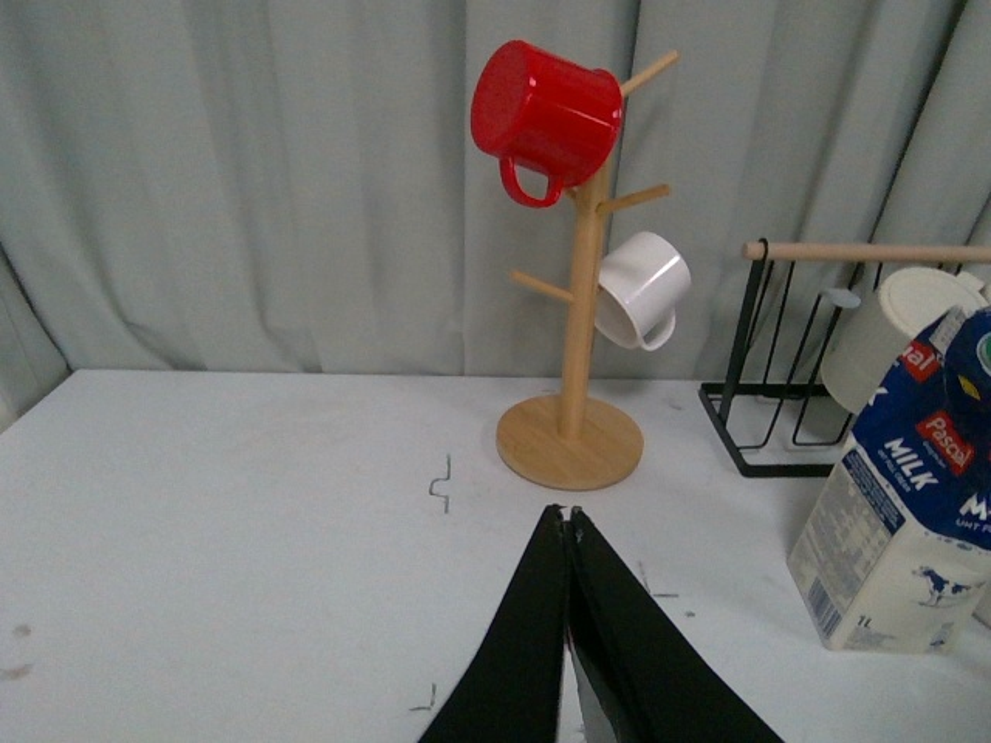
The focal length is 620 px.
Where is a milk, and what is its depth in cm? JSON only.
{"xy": [906, 496], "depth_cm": 32.2}
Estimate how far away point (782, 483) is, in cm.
50.4
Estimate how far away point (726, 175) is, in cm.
49.4
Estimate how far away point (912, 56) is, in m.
0.451
